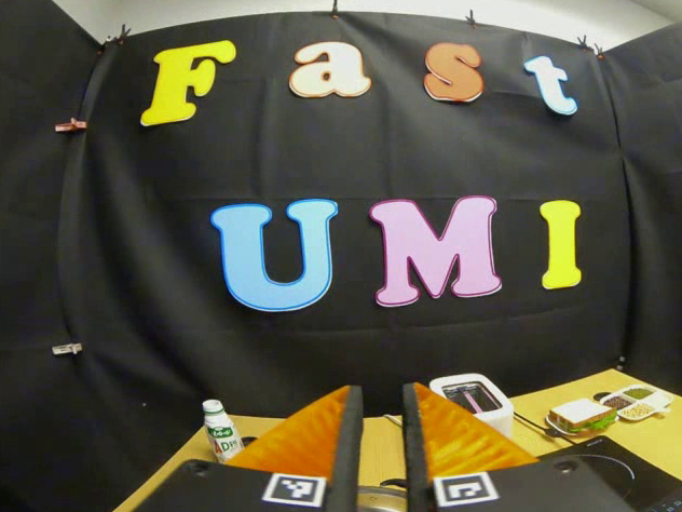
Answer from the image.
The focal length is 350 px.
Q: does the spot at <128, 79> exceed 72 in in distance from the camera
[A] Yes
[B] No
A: B
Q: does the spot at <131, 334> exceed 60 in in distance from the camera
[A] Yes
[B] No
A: B
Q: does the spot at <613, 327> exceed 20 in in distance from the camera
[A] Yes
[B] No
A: A
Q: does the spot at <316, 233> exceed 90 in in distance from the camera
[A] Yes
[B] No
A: B
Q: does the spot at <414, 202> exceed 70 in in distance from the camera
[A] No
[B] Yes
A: A
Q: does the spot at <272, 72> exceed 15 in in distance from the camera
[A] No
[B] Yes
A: B
